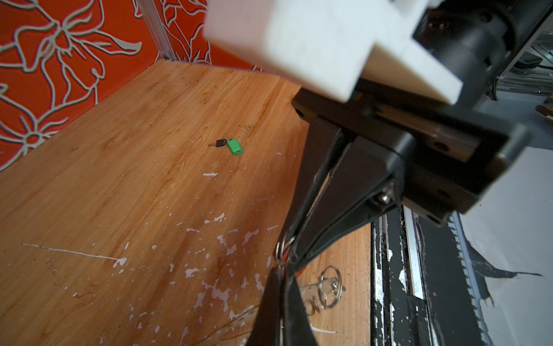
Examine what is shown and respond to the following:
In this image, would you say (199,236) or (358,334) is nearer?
(358,334)

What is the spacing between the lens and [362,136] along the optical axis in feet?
0.291

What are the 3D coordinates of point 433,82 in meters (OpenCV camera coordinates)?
(0.050, -0.026, 0.064)

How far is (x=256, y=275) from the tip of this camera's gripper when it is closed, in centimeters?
19.6

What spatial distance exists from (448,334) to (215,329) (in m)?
0.274

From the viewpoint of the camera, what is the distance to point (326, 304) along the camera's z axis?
246 mm

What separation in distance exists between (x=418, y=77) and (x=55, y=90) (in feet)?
2.419

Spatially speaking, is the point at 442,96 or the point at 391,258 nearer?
the point at 442,96

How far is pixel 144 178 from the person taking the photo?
37.4 centimetres

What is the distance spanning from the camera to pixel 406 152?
82 millimetres

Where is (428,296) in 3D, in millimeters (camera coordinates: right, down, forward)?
(190, 156, 248)

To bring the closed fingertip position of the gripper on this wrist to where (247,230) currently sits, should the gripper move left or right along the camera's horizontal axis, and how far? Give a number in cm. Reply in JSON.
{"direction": "left", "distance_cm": 5.1}

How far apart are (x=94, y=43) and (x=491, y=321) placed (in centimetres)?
95.5

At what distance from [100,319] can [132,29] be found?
2.442 ft

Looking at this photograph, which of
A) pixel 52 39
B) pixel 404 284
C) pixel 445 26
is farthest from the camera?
pixel 52 39

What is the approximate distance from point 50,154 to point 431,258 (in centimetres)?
74.0

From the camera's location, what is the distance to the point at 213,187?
35.7 centimetres

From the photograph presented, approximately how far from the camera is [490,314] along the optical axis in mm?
236

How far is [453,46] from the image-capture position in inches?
3.70

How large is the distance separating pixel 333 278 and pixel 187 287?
19.8 centimetres

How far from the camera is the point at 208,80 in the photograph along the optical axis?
0.597m

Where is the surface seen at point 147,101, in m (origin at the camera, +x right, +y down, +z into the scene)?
(-0.366, -0.169, 0.535)

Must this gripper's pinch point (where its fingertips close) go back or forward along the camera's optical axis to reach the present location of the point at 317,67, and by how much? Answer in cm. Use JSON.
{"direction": "back", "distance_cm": 5.7}

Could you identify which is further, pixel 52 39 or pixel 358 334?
pixel 52 39

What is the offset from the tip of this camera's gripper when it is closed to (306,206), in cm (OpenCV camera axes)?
(1.4, -3.0, 1.1)

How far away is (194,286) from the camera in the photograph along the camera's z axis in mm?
261

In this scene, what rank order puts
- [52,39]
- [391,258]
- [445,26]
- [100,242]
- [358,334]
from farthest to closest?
[52,39] → [100,242] → [391,258] → [358,334] → [445,26]
